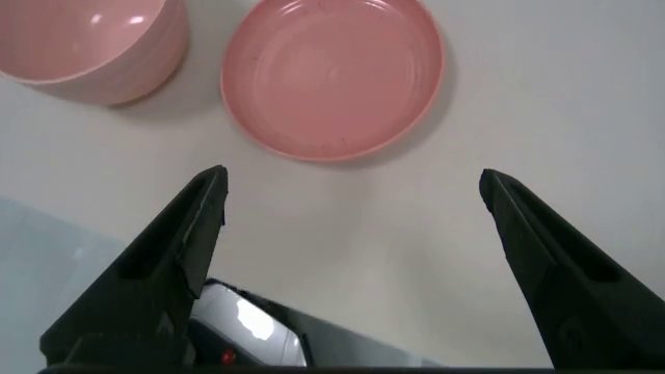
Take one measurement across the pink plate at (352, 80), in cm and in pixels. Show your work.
Actual span ≈ 18.7 cm
Endpoints: (221, 80), (441, 80)
Apparent span = 441 - 221 = 220 px
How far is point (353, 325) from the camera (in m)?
0.24
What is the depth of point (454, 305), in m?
0.24
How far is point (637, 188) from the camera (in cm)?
26.1
